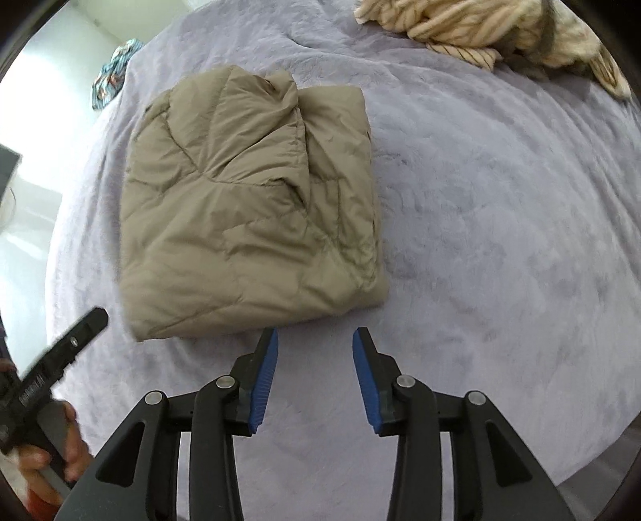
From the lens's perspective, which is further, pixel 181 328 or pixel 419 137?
pixel 419 137

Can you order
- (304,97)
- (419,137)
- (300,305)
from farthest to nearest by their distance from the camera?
1. (419,137)
2. (304,97)
3. (300,305)

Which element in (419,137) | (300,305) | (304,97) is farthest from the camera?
(419,137)

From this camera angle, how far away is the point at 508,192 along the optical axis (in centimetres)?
20.6

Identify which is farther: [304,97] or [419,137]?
[419,137]

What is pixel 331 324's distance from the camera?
22.5cm

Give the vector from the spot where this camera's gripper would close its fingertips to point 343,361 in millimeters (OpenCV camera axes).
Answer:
(25, 46, 86)

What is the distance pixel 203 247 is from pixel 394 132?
0.252 metres

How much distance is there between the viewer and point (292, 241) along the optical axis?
168mm

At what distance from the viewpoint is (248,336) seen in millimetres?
242

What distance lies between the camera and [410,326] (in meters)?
0.207

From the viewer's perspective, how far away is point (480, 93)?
0.229m

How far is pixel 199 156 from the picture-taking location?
7.02 inches

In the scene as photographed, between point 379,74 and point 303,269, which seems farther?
point 379,74

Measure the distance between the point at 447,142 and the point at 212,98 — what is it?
0.867 ft

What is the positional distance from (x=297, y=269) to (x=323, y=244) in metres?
0.026

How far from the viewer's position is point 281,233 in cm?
16.6

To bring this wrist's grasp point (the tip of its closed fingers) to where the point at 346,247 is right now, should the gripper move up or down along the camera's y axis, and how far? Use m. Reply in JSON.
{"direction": "up", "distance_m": 0.054}

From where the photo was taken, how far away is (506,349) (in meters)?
0.176

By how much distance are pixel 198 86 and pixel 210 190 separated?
0.133m

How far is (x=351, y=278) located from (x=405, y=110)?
10.21 inches

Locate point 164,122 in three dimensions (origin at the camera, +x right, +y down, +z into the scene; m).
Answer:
(-0.162, -0.162, 0.192)

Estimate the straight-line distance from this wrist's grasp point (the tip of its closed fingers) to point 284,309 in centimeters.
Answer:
3.7

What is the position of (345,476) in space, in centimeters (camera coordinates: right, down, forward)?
(3.1, 20.7, 18.4)

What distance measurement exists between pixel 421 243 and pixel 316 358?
15.0 cm

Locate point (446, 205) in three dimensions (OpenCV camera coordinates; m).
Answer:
(0.137, -0.069, 0.224)

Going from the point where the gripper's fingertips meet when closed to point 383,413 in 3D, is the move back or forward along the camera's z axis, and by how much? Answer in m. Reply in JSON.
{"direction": "back", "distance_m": 0.067}
